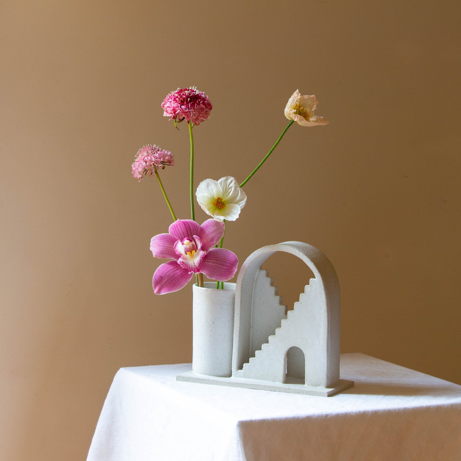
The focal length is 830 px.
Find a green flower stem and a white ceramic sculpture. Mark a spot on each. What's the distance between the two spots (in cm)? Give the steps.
Green flower stem: at (191, 170), depth ~ 93.0 cm
White ceramic sculpture: at (283, 334), depth ~ 87.1 cm
Difference across the image ~ 20.2 cm
Depth difference = 93.0 - 87.1 = 5.9 cm
Total distance = sqrt(difference across the image**2 + depth difference**2) = sqrt(20.2**2 + 5.9**2) = 21.0 cm
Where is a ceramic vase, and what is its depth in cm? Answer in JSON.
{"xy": [212, 329], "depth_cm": 90.9}
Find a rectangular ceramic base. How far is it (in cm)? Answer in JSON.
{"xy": [266, 385], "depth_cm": 86.3}
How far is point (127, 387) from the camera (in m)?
0.93
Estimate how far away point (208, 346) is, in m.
0.91
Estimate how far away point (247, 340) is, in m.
0.91
